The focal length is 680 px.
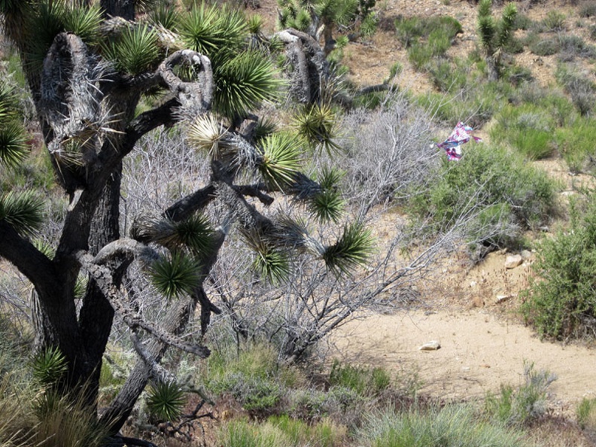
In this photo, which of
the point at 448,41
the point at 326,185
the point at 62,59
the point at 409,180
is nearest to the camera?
the point at 62,59

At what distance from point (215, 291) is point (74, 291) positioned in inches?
81.7

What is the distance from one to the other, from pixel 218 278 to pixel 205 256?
3232 mm

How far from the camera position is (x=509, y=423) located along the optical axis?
20.8 ft

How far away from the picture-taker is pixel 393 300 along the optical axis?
834 centimetres

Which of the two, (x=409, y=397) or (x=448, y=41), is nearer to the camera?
(x=409, y=397)

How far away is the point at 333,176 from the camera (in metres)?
4.34

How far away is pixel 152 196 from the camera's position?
315 inches

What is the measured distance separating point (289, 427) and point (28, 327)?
9.55 feet

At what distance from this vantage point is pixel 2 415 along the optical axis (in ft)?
12.2

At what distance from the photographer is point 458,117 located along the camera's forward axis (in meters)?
15.7

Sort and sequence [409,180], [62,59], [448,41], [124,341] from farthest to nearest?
1. [448,41]
2. [409,180]
3. [124,341]
4. [62,59]

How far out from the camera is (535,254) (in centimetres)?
1031

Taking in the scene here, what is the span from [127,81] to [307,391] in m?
3.98

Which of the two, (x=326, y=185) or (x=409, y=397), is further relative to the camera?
(x=409, y=397)

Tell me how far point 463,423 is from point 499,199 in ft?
22.9

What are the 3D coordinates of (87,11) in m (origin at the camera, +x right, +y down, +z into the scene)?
(-1.13, -1.14, 3.67)

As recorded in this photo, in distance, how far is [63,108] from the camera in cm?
337

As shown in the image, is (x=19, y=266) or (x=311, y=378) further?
(x=311, y=378)

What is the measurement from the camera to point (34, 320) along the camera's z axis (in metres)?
4.33

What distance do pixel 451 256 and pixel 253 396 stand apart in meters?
5.66

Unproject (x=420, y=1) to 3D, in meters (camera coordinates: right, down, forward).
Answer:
(5.14, -9.32, 28.61)

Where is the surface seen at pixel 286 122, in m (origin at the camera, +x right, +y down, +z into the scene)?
(-0.08, -0.67, 4.51)
